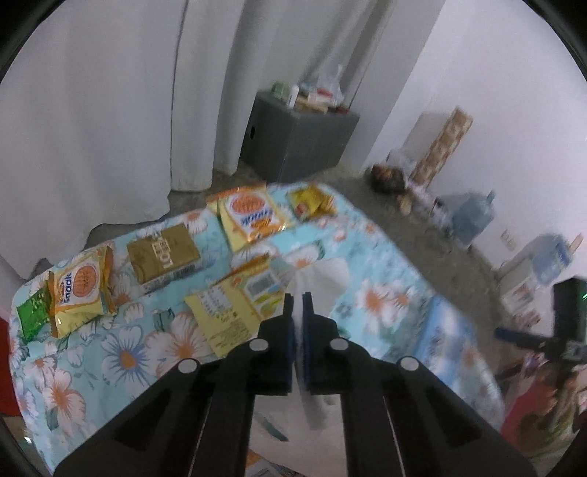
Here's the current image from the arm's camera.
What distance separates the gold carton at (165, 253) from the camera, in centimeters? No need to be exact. 21cm
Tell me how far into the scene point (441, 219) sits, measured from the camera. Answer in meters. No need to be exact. 1.36m
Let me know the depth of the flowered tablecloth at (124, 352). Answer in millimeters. 149mm
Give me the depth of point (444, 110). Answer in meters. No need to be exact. 1.22m
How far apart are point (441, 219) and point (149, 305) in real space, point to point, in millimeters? 1695mm
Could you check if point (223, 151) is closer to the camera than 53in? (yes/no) yes
